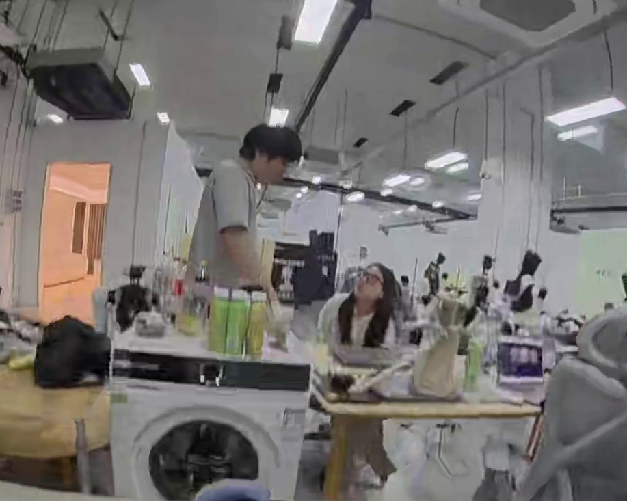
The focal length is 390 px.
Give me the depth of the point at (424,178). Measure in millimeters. approx. 8120mm
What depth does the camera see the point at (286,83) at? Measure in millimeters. approx. 7588mm
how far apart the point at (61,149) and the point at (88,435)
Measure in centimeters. approx. 564.9cm
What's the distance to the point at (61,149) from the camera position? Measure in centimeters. approx. 513.9cm
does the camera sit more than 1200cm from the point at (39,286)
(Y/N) N
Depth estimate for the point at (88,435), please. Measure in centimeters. approx. 101.7cm
